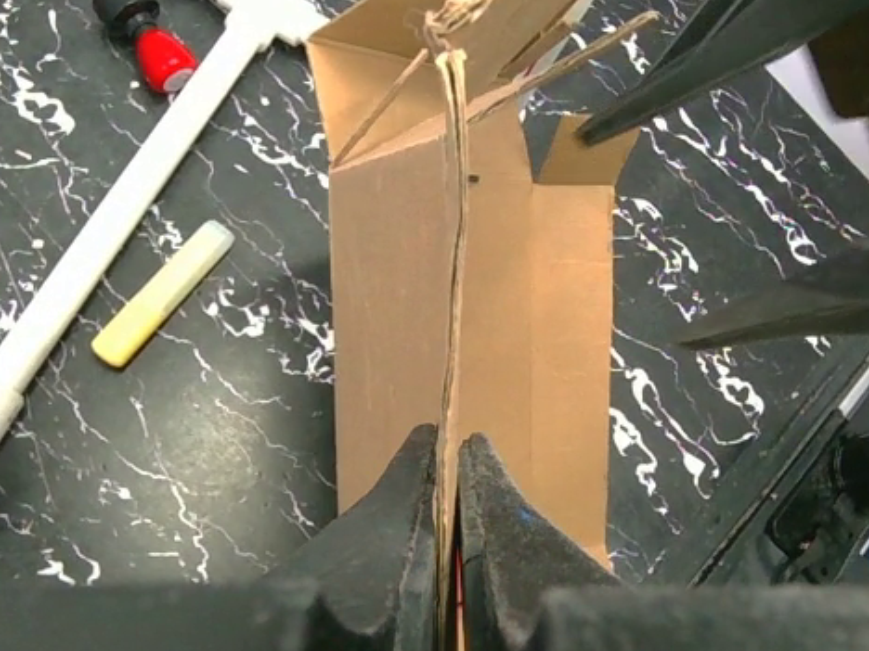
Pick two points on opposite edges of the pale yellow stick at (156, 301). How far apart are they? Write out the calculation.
Real size ≈ 12.0 cm
Endpoints: (101, 361), (224, 227)
Size in the image = √((224 − 101)² + (361 − 227)²) = 182 px
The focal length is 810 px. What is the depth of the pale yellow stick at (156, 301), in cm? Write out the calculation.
Depth = focal length × real size ÷ size in the image = 810 × 12.0 ÷ 182 = 53.4 cm
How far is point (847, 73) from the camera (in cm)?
23.9
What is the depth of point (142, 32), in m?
0.555
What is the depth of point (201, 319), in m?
0.537
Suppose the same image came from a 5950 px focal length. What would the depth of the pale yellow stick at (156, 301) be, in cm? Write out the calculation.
Depth = focal length × real size ÷ size in the image = 5950 × 12.0 ÷ 182 = 392.3 cm
